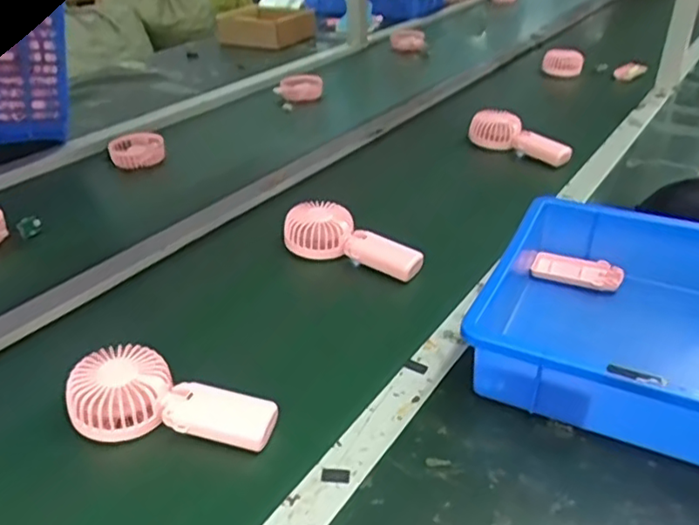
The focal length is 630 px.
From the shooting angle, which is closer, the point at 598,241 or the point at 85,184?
the point at 598,241

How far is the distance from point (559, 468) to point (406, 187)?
89.0 centimetres

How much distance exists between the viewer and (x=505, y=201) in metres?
1.235

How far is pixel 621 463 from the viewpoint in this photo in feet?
1.650

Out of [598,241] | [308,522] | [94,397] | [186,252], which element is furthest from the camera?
[186,252]

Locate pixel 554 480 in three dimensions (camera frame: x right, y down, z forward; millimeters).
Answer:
(160, 170, 489)

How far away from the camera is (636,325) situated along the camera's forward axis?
2.304 feet

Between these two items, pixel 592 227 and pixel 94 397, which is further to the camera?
pixel 592 227

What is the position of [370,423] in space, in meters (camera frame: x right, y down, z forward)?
(0.018, 0.138, 0.539)

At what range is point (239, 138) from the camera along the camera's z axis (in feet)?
4.261

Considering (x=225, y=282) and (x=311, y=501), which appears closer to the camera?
(x=311, y=501)

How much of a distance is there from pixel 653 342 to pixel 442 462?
0.331 meters

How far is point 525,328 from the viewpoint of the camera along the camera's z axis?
0.644 m

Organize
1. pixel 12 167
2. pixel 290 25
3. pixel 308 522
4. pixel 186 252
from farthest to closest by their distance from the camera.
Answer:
pixel 290 25 > pixel 12 167 > pixel 186 252 > pixel 308 522

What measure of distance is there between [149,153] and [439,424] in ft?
2.377

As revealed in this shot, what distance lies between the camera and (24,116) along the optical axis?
1.047 m

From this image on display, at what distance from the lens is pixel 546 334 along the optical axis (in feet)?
2.128

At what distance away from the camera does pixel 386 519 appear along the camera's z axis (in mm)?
456

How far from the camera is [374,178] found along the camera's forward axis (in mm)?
1330

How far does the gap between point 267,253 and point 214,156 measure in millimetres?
522

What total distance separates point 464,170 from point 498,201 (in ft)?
0.299

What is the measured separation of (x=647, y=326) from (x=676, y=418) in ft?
0.804

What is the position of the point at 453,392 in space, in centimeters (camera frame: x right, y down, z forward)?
(9.5, 11.9, 57.2)
